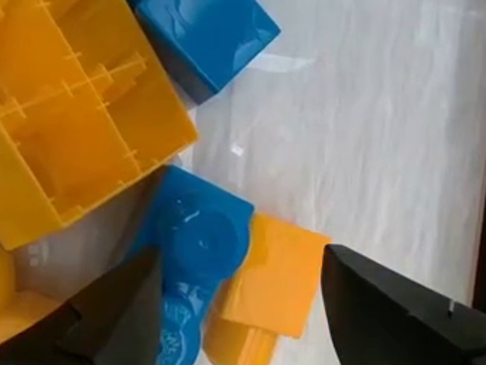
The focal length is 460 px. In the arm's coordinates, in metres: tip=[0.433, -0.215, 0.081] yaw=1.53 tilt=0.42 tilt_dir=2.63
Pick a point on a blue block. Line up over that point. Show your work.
Blue block: pixel (195, 257)
Where the gripper would land: (212, 258)
Error right in the image ≈ -0.005 m
Error up in the image ≈ 0.001 m
Image right, in the arm's axes = (cos(yaw), sin(yaw)) = (cos(1.53), sin(1.53)) = (0.041, 0.999)
Image up, in the arm's axes = (-sin(yaw), cos(yaw)) = (-0.999, 0.041)
Move = error right × image right + error up × image up = -0.005 × (0.041, 0.999) + 0.001 × (-0.999, 0.041) = (-0.001, -0.005) m
Goal = tip + move = (0.433, -0.215) + (-0.001, -0.005) = (0.432, -0.220) m
Length of the move = √((-0.001)² + (-0.005)²) = 0.005 m
Lined up before moving (within 0.02 m)? 0.005 < 0.02, so yes
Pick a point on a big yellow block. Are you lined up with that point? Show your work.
Big yellow block: pixel (39, 93)
Where the gripper would land: (212, 258)
Error right in the image ≈ -0.050 m
Error up in the image ≈ 0.047 m
Image right, in the arm's axes = (cos(yaw), sin(yaw)) = (cos(1.53), sin(1.53)) = (0.041, 0.999)
Image up, in the arm's axes = (-sin(yaw), cos(yaw)) = (-0.999, 0.041)
Move = error right × image right + error up × image up = -0.050 × (0.041, 0.999) + 0.047 × (-0.999, 0.041) = (-0.049, -0.048) m
Goal = tip + move = (0.433, -0.215) + (-0.049, -0.048) = (0.384, -0.263) m
Length of the move = √((-0.049)² + (-0.048)²) = 0.069 m
Lined up (within 0.02 m)? 0.069 ≥ 0.02, so no
